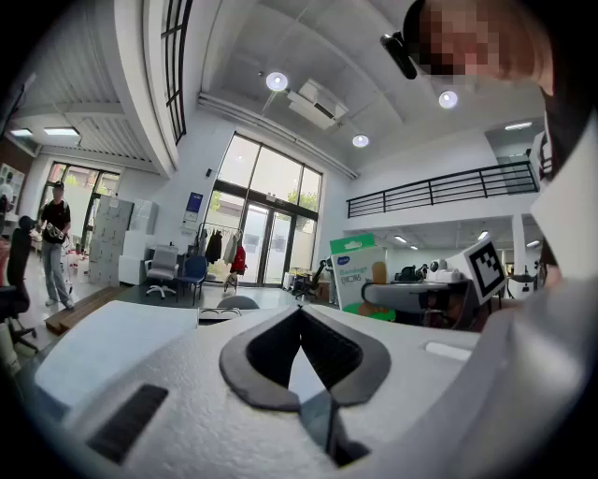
### What's the z-distance of the spot at 180,278 from the camera in m? Number only.
2.0

### What's the z-distance of the spot at 316,219 from the camera in m? Number only.
5.2

### What's the z-distance of the spot at 422,178 from the camera in m? Number only.
3.3

### What's the z-distance of the spot at 275,224 from the camera in m? Number only.
4.3

### What's the z-distance of the spot at 250,258 from the camera in m? Number only.
3.9

### What's the z-distance of the spot at 175,260 from the camera in m? Number only.
2.2

